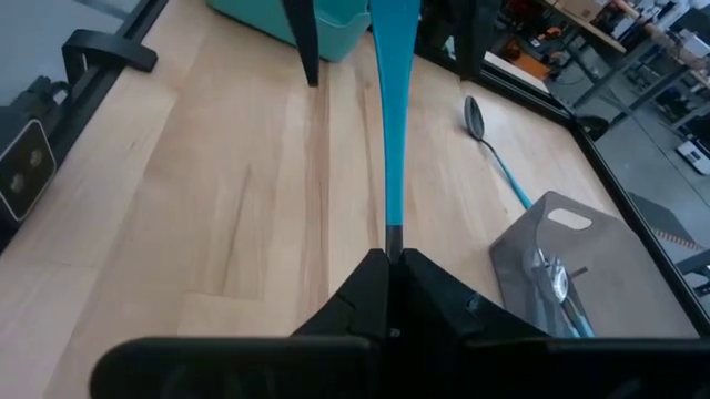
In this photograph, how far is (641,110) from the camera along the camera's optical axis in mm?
3933

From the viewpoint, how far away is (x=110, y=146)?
0.248 meters

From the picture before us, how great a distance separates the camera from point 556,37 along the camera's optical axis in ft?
9.520

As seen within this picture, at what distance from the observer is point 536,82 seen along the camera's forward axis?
0.791 meters

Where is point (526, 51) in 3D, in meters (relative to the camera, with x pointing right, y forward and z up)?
(1.365, 2.881, 1.200)

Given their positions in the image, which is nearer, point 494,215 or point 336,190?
point 336,190

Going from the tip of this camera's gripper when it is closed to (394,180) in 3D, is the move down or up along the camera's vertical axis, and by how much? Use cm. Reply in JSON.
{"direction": "up", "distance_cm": 2.5}

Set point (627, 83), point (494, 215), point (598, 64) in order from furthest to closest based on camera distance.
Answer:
point (627, 83), point (598, 64), point (494, 215)

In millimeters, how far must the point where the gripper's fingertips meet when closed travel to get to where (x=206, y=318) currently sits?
151

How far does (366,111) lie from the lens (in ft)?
1.386

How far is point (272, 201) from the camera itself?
28.4 centimetres

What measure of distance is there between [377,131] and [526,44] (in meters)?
3.074

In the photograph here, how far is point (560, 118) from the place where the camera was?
2.342 ft

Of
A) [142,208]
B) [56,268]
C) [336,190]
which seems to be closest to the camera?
[56,268]

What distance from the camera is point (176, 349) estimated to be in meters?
0.035

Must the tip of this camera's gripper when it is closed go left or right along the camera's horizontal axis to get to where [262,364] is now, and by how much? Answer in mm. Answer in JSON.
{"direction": "left", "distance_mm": 20}

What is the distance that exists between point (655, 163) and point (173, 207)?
4733 millimetres

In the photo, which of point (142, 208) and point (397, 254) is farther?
point (142, 208)

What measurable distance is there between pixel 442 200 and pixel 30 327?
0.336 metres

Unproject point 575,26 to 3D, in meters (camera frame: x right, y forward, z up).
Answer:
(1.782, 2.913, 1.426)

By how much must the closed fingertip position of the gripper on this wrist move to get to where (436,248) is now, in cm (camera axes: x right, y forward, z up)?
(6.5, 23.1, -2.7)

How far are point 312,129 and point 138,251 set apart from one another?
0.641 feet

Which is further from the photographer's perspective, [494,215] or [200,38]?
[494,215]

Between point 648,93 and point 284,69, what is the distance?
438.8 centimetres

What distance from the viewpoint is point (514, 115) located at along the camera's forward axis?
635 mm

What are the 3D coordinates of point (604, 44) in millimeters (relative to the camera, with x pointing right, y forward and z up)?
(2138, 3086, 1348)

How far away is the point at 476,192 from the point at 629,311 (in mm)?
190
